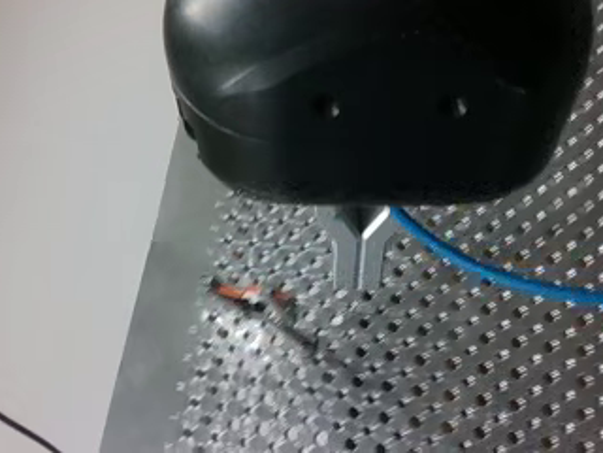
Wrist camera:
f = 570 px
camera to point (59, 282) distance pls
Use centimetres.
Roughly 45.3 cm
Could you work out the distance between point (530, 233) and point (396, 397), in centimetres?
Roughly 14.5 cm
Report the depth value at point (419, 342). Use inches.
Roughly 14.9 in
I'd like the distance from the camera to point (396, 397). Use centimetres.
Roughly 37.0 cm
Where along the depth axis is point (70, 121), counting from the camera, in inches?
Roughly 20.1 in
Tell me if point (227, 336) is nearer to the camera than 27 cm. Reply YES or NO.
NO
